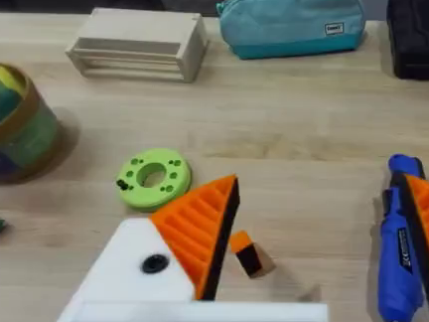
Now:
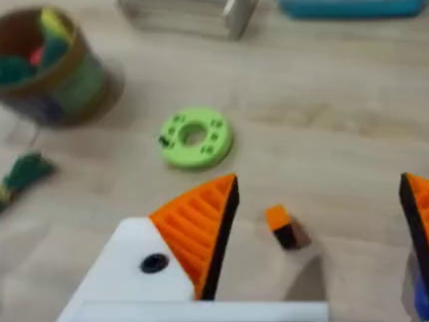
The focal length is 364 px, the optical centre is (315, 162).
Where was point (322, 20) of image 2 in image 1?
[269, 60]
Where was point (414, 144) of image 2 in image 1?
[364, 163]
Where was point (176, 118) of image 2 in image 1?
[134, 161]
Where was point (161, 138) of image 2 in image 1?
[119, 182]
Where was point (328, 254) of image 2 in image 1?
[292, 275]
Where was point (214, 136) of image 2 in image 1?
[174, 174]
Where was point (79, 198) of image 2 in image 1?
[36, 250]
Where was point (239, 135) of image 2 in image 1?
[198, 172]
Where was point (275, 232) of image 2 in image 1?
[238, 255]
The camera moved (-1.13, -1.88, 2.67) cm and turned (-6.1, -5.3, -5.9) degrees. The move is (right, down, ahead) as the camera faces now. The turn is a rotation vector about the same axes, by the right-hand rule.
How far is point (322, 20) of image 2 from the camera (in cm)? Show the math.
Same point in image 1: (269, 60)
Lens distortion: small
Without the rotation = (269, 60) rotated by (6.1, 5.3, 5.9) degrees = (315, 15)
Shift in x = 315 - 322 = -7 px, too small to triangulate
Depth ~ 56.7 cm
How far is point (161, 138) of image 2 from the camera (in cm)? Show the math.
Same point in image 1: (119, 182)
Lens distortion: small
Without the rotation = (119, 182) rotated by (6.1, 5.3, 5.9) degrees = (161, 125)
Shift in y = 125 - 138 = -13 px
Pixels from centre = 125 - 162 = -37 px
Depth = (focal length * move down - pixels from centre * move ahead) / shift = (364 * (-1.88) - (-37) * 2.67) / (-13) = (-684.32 - (-98.79)) / (-13) = -585.53 / (-13) = 45.0 cm
